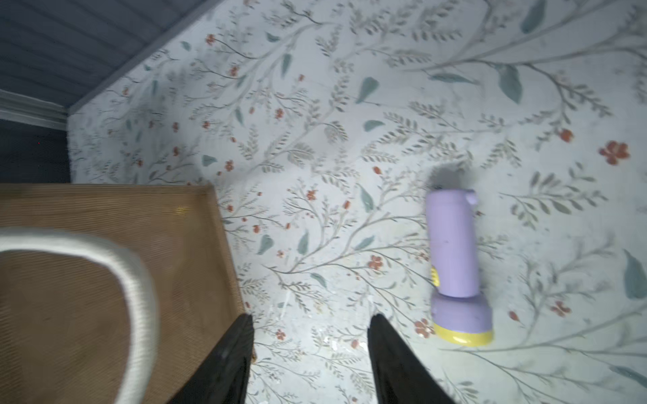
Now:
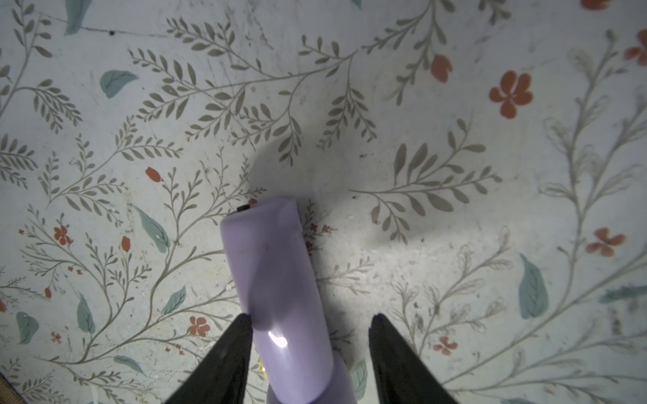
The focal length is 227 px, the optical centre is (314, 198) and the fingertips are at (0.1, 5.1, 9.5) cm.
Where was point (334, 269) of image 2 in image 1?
[479, 239]
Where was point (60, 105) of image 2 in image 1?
[338, 132]
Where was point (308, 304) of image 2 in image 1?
[471, 243]
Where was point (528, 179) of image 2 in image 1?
[628, 201]
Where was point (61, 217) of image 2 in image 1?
[314, 185]
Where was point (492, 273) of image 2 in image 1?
[600, 259]
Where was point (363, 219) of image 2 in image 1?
[505, 211]
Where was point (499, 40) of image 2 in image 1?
[605, 125]
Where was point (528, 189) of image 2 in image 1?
[628, 207]
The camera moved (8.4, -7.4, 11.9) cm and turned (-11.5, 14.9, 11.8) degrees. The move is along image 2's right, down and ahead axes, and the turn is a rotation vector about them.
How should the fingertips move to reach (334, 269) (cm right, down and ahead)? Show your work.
In image 1: (479, 239)
Lens distortion: small
With the camera's turn undone = (479, 239) rotated by (11.5, -14.9, -11.8) degrees = (401, 166)
Shift in y = 166 - 269 = -103 px
Pixels from centre = 166 - 198 = -32 px
Depth = (focal length * move down - pixels from centre * move ahead) / shift = (227 * (-7.4) - (-32) * 11.9) / (-103) = (-1679.8 - (-380.8)) / (-103) = -1299 / (-103) = 12.6 cm
Right of the camera: about 1.1 cm
Down from the camera: about 3.7 cm
Offset = (right, down, depth) - fingertips = (1.1, 3.7, 12.6) - (0.1, 5.1, 9.5) = (1.0, -1.4, 3.1) cm
Between the fingers? no
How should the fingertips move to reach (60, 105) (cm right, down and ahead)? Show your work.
In image 1: (338, 132)
Lens distortion: small
With the camera's turn undone = (338, 132) rotated by (11.5, -14.9, -11.8) degrees = (258, 80)
Shift in x = 258 - 60 = 198 px
Pixels from centre = 258 - 314 = -56 px
Depth = (focal length * move right - pixels from centre * move ahead) / shift = (227 * 8.4 - (-56) * 11.9) / 198 = (1906.8 - (-666.4)) / 198 = 2573.2 / 198 = 13.0 cm
Right of the camera: about -14.6 cm
Down from the camera: about -5.0 cm
Offset = (right, down, depth) - fingertips = (-14.6, -5.0, 13.0) - (0.1, 5.1, 9.5) = (-14.7, -10.1, 3.5) cm
Between the fingers? no
